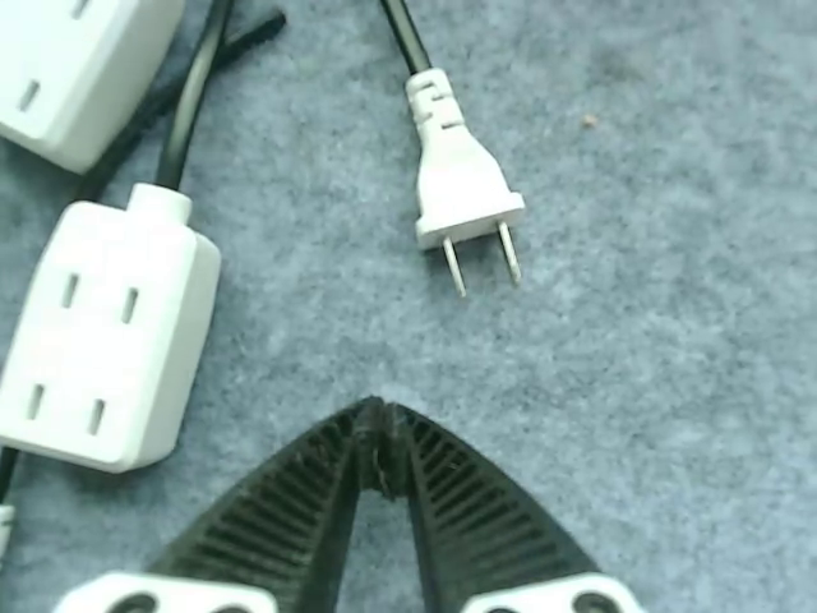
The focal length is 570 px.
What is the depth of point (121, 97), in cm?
12.6
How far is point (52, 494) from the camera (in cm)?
12.5
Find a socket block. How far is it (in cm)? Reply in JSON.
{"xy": [109, 337], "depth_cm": 11.0}
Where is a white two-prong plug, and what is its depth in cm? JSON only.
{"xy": [462, 192], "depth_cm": 12.3}
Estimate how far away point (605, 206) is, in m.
0.135
